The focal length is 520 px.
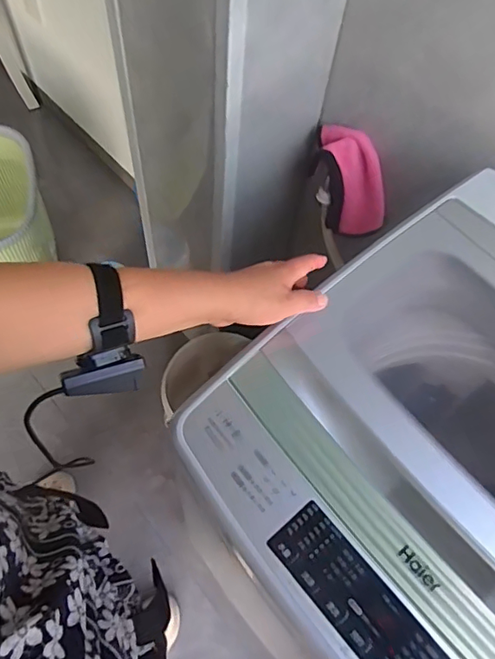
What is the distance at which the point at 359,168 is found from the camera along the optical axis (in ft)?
2.82

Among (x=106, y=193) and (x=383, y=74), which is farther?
(x=106, y=193)

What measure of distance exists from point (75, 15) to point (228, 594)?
1.69 m

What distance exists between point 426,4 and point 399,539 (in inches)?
24.21

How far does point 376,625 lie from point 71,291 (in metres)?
0.36

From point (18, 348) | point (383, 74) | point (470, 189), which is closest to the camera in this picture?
point (18, 348)

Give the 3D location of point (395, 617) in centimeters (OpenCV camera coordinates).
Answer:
(12.3, 23.8, 43.2)

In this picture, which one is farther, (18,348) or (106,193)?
(106,193)

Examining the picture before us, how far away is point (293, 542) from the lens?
0.46 m

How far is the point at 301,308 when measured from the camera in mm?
491

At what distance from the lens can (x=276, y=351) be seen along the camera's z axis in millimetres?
533

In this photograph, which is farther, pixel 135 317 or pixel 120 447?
pixel 120 447

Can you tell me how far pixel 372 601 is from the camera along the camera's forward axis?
0.44 meters

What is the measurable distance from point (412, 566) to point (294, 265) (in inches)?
11.31

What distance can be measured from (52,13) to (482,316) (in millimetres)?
1625

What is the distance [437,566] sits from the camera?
44.3cm

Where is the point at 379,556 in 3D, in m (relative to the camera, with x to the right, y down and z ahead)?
(0.113, 0.194, 0.447)

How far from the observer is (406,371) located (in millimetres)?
833

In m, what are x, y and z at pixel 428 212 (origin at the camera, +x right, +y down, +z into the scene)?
(0.208, -0.135, 0.600)

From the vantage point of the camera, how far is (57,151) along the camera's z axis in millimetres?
1986

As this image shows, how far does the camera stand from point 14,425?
1.45 m

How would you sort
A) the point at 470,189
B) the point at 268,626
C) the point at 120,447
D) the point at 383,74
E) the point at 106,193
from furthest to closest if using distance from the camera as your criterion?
the point at 106,193 → the point at 120,447 → the point at 268,626 → the point at 383,74 → the point at 470,189

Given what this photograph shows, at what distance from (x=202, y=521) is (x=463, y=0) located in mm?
1155
